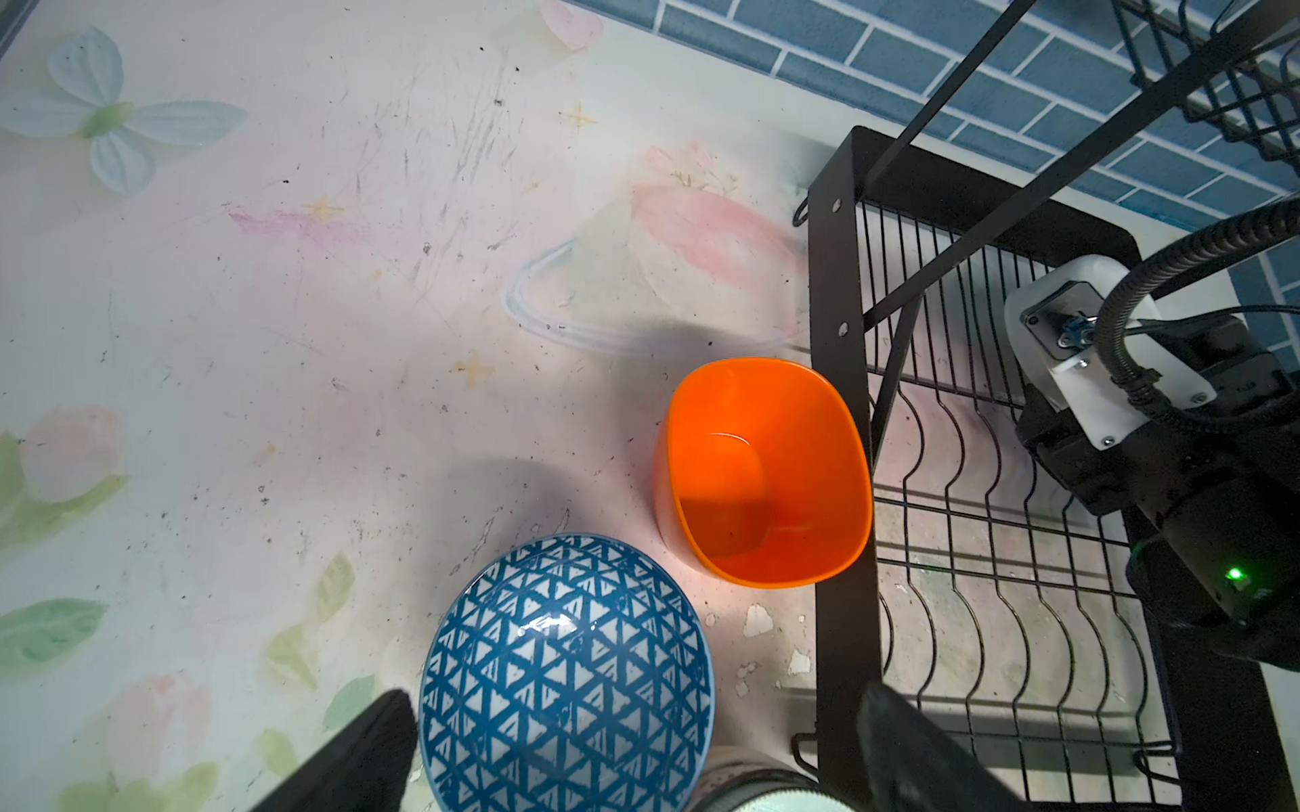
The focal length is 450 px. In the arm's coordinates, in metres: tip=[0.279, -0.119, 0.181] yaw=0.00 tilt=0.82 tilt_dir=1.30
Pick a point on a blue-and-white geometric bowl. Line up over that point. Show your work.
Blue-and-white geometric bowl: at (566, 691)
Spot straight below the gripper: (554, 635)
Error right in the picture: about 0.006 m
Error up in the picture: about -0.024 m
Picture right, in the arm's axes = (cos(yaw), sin(yaw)) = (cos(0.00), sin(0.00)) = (1.000, 0.000)
Picture up, in the arm's axes = (-sin(yaw), cos(yaw)) = (0.000, 1.000)
Move = error right * picture right + error up * picture up = 0.006 * (1.000, 0.000) + (-0.024) * (0.000, 1.000) = (0.006, -0.024) m
Target = tip + move = (0.279, -0.119) + (0.006, -0.024) = (0.285, -0.143) m
Length of the move = sqrt(0.006^2 + (-0.024)^2) = 0.025 m
Lined up to begin with (within 0.02 m)? 0.025 >= 0.02, so no
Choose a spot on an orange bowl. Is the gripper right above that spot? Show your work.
Orange bowl: at (760, 461)
Spot straight below the gripper: (554, 635)
Error right in the picture: about 0.138 m
Error up in the picture: about 0.100 m
Picture right, in the arm's axes = (cos(yaw), sin(yaw)) = (cos(0.00), sin(0.00)) = (1.000, 0.000)
Picture up, in the arm's axes = (-sin(yaw), cos(yaw)) = (0.000, 1.000)
Move = error right * picture right + error up * picture up = 0.138 * (1.000, 0.000) + 0.100 * (0.000, 1.000) = (0.138, 0.100) m
Target = tip + move = (0.279, -0.119) + (0.138, 0.100) = (0.417, -0.019) m
Length of the move = sqrt(0.138^2 + 0.100^2) = 0.170 m
Lined up (within 0.02 m)? 0.170 >= 0.02, so no
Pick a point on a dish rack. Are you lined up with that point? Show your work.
Dish rack: at (986, 610)
Spot straight below the gripper: (554, 635)
Error right in the picture: about 0.302 m
Error up in the picture: about 0.007 m
Picture right, in the arm's axes = (cos(yaw), sin(yaw)) = (cos(0.00), sin(0.00)) = (1.000, 0.000)
Picture up, in the arm's axes = (-sin(yaw), cos(yaw)) = (0.000, 1.000)
Move = error right * picture right + error up * picture up = 0.302 * (1.000, 0.000) + 0.007 * (0.000, 1.000) = (0.302, 0.007) m
Target = tip + move = (0.279, -0.119) + (0.302, 0.007) = (0.581, -0.112) m
Length of the move = sqrt(0.302^2 + 0.007^2) = 0.302 m
Lined up (within 0.02 m)? 0.302 >= 0.02, so no
